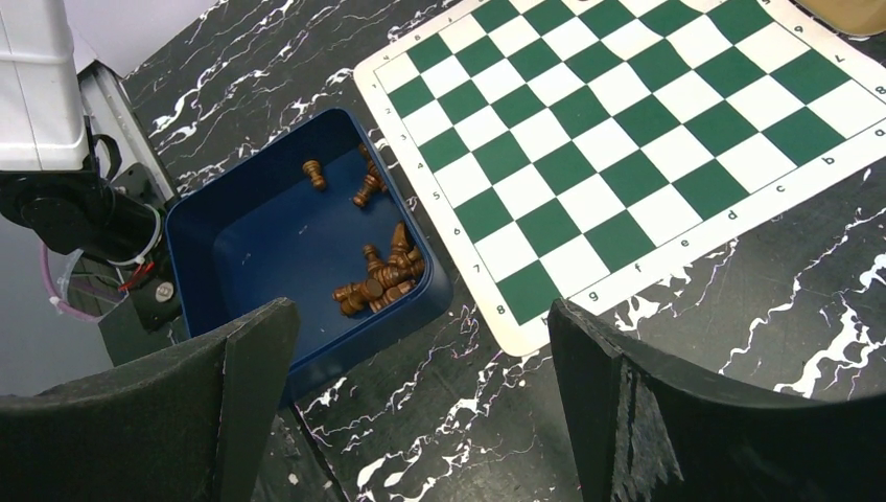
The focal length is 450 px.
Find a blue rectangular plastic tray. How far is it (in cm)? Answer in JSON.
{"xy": [269, 237], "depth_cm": 41.2}
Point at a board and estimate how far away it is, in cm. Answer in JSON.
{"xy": [610, 130], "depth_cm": 35.9}
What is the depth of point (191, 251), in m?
0.39
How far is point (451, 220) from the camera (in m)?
0.37
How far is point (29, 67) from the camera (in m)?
0.28
